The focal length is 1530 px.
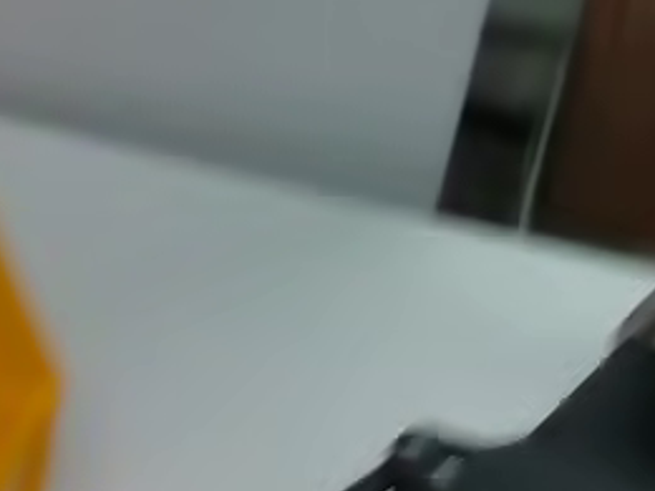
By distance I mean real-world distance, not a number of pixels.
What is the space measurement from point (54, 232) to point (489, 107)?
1.83 metres

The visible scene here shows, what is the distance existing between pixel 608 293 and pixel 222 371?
0.707 ft

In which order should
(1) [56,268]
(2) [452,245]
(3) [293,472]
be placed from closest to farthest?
(3) [293,472] < (1) [56,268] < (2) [452,245]

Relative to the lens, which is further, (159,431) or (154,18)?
(154,18)

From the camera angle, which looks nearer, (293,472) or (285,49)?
(293,472)

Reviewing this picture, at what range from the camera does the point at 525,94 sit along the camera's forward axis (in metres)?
2.43

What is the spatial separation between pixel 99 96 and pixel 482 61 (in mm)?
1666

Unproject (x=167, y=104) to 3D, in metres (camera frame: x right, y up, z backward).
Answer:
(-0.083, 0.073, -0.791)

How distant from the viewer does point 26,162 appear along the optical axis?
2.388 feet

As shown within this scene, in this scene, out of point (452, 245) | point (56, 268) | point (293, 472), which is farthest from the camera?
point (452, 245)

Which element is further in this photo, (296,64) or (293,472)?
(296,64)

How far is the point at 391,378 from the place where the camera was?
0.62 meters

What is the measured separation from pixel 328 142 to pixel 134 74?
0.11 metres

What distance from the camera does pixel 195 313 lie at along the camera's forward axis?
63.4 cm

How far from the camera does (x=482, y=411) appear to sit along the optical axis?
61.2 cm

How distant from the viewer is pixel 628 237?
2.58 m

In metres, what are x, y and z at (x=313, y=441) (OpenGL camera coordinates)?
(-0.005, -0.073, -0.568)

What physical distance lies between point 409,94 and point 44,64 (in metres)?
0.19

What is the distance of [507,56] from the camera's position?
2.39 meters

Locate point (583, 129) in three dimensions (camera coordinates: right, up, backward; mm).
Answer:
(411, 187, -2489)

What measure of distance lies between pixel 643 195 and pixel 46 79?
1876 millimetres

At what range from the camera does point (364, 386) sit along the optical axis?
23.97 inches

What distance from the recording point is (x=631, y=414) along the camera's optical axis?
0.37 meters
